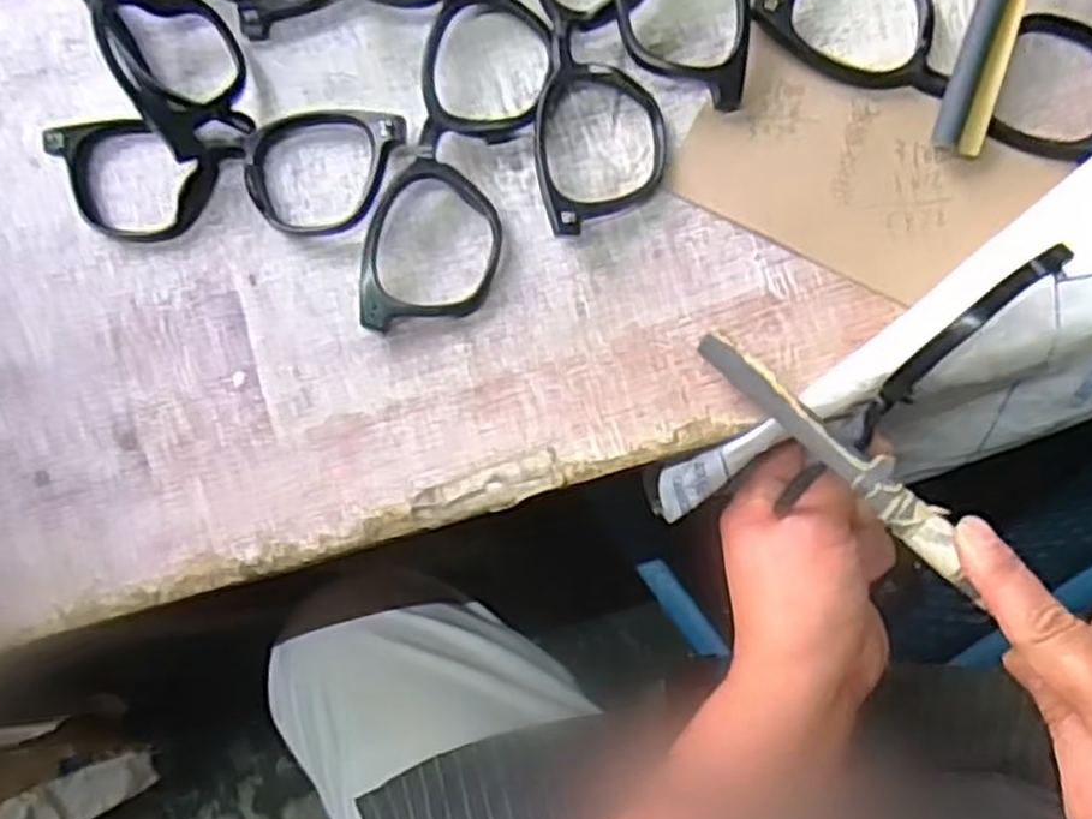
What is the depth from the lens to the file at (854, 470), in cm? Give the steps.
Opposite edges: (698, 344), (976, 593)
Real span across the line of sight ≈ 12.5 cm
Span in the image = sqrt((976 - 698)^2 + (593 - 344)^2) = 373 px
Focal length ≈ 930 px
Distance = focal length * real span / span in the image = 930 * 12.5 / 373 = 31.2 cm
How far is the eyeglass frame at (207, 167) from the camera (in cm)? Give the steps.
Opposite edges: (44, 151), (405, 135)
Real span across the line of sight ≈ 13.7 cm
Span in the image = sqrt((405 - 44)^2 + (151 - 135)^2) = 361 px
Distance = focal length * real span / span in the image = 930 * 13.7 / 361 = 35.3 cm
